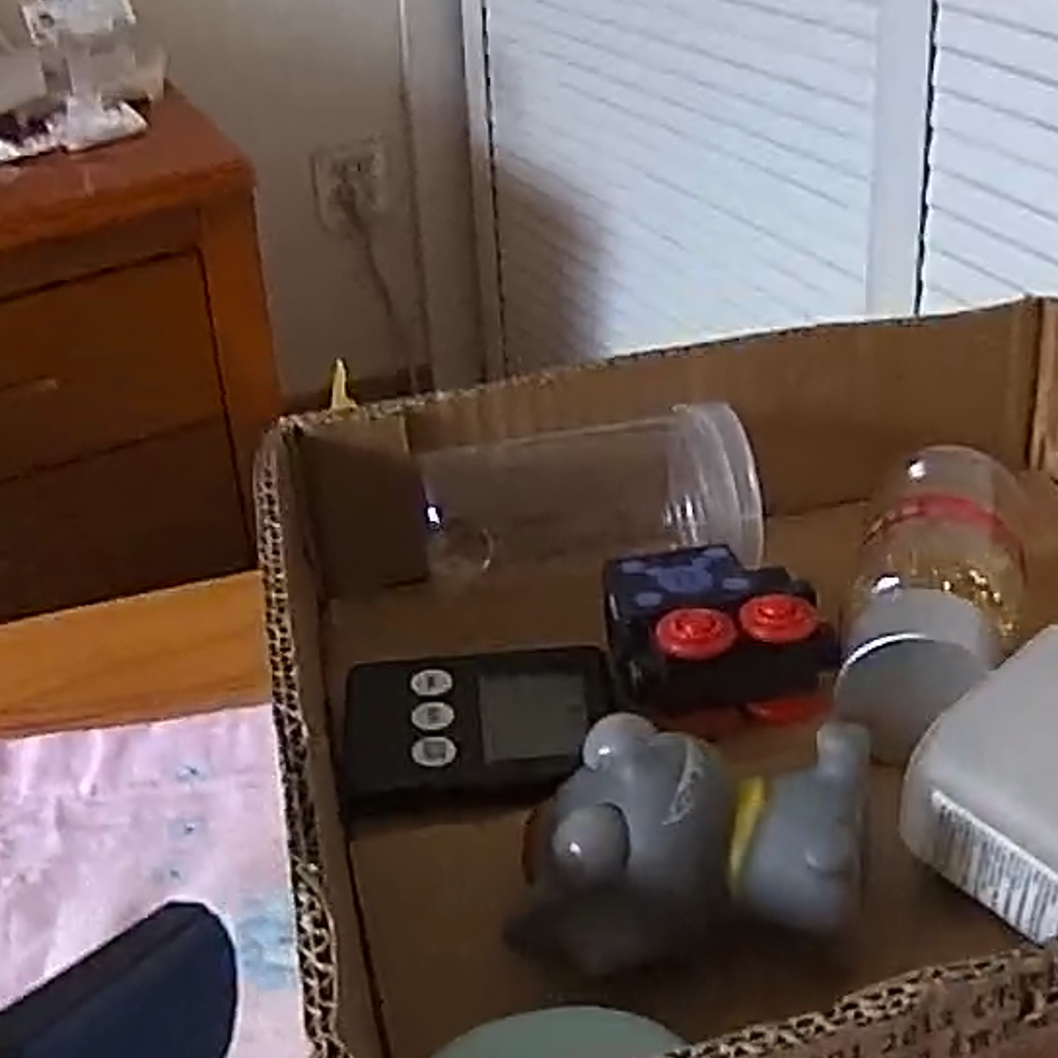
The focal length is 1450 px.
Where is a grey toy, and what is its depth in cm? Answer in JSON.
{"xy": [652, 845], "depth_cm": 27.6}
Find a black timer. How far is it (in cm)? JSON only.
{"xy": [436, 730], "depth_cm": 34.9}
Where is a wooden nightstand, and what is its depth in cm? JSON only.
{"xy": [4, 397], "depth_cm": 102.1}
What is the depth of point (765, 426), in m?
0.441
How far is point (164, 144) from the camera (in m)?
1.078
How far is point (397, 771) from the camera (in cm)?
33.7
